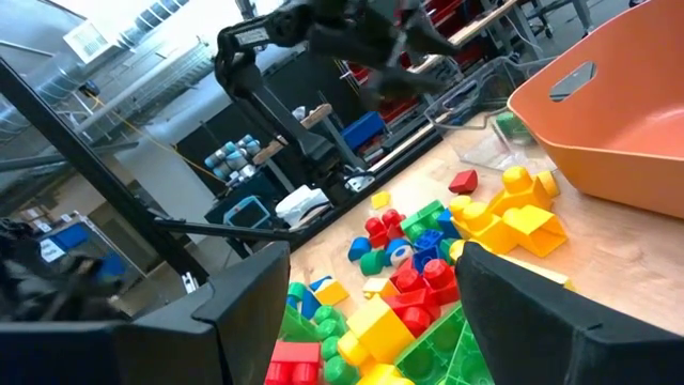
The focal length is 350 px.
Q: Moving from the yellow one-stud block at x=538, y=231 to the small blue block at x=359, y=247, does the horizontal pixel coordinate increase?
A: no
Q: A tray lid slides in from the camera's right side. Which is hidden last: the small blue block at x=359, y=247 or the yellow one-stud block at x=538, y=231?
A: the small blue block
